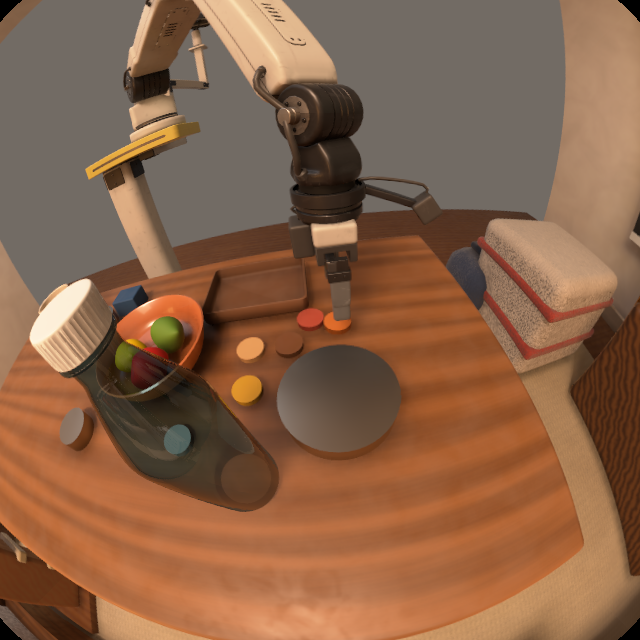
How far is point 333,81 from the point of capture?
0.163 m

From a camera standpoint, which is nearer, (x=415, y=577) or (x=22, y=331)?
(x=415, y=577)

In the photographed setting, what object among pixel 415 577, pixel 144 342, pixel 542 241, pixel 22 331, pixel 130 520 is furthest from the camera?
pixel 22 331

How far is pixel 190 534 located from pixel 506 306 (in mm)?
1267

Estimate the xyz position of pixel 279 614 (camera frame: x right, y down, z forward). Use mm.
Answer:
(-33, 243, 116)

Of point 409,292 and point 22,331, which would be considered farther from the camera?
point 22,331

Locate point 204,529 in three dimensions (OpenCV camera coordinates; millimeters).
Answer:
(-108, 196, 175)

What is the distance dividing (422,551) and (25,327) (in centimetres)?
328.1

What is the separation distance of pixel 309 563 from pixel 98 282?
320.4 centimetres

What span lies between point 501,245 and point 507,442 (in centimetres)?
104.0

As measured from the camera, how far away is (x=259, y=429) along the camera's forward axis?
0.252 meters

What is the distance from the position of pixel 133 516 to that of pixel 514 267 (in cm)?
129.3

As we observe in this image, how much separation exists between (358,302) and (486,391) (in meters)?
0.212

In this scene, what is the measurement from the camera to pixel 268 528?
0.178 meters

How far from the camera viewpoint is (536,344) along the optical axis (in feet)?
2.668

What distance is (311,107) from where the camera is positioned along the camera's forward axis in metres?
0.146

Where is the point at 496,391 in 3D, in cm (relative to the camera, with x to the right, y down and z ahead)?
(20.1, 8.2, 24.7)

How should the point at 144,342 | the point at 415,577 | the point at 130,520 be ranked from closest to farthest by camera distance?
1. the point at 415,577
2. the point at 130,520
3. the point at 144,342

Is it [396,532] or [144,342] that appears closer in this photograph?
[396,532]

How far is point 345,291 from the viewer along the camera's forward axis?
0.250 meters

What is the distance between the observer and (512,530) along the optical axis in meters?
0.138

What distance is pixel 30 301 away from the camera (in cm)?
151.4

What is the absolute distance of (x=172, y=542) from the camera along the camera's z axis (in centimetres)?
16.1
